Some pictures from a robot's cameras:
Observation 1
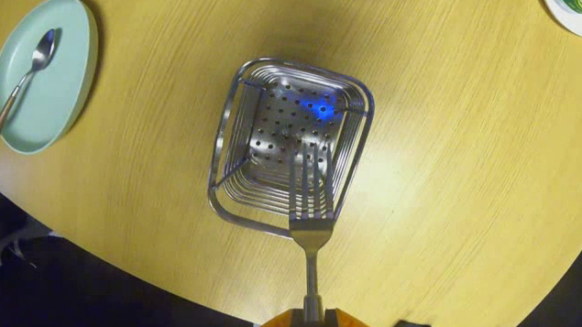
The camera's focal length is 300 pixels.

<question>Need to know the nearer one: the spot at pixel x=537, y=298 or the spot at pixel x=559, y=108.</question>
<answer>the spot at pixel x=559, y=108</answer>
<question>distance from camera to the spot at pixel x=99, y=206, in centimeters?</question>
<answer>28.8 centimetres</answer>
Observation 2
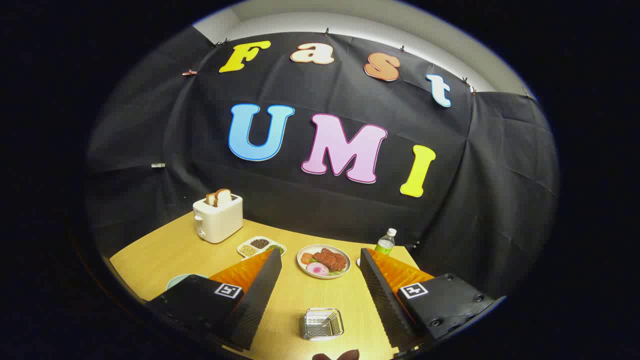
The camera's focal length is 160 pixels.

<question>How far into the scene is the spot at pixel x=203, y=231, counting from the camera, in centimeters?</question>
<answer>47.9 centimetres</answer>
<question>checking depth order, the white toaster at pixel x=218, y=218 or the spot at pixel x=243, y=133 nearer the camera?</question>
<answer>the white toaster at pixel x=218, y=218</answer>
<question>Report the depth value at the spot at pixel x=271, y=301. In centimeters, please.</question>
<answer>32.0 centimetres</answer>
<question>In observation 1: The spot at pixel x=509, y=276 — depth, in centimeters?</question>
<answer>26.1 centimetres</answer>
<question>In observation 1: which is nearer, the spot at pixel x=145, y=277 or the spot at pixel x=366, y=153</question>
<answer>the spot at pixel x=366, y=153</answer>
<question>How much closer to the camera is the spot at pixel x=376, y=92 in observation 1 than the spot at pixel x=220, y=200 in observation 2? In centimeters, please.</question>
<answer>32.5 centimetres</answer>
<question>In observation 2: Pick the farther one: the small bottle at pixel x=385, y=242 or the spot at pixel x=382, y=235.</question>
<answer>the spot at pixel x=382, y=235</answer>
